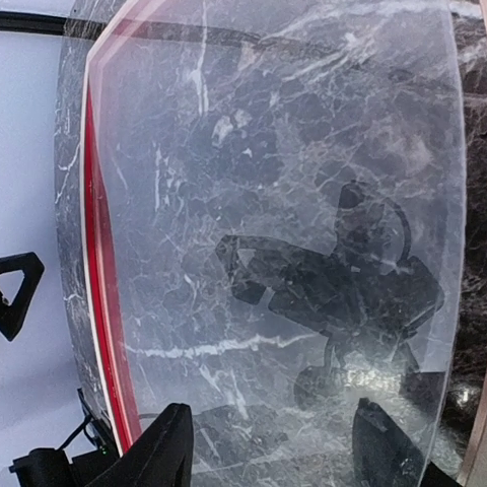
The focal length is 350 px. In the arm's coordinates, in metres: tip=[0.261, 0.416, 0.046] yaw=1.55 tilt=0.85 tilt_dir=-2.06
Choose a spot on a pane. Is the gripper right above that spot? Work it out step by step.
Pane: at (275, 162)
Spot straight below the gripper: (340, 381)
Offset right in the image ≈ -0.032 m
Offset up in the image ≈ 0.079 m
Image right, in the arm's axes = (cos(yaw), sin(yaw)) = (cos(1.55), sin(1.55)) = (0.021, 1.000)
Image up, in the arm's axes = (-sin(yaw), cos(yaw)) = (-1.000, 0.021)
Move = offset right × image right + offset up × image up = -0.032 × (0.021, 1.000) + 0.079 × (-1.000, 0.021) = (-0.080, -0.030) m
New position = tip + move = (0.261, 0.416) + (-0.080, -0.030) = (0.181, 0.386) m
Length of the move = √((-0.080)² + (-0.030)²) = 0.085 m
Lined up (within 0.02 m)? 0.085 ≥ 0.02, so no
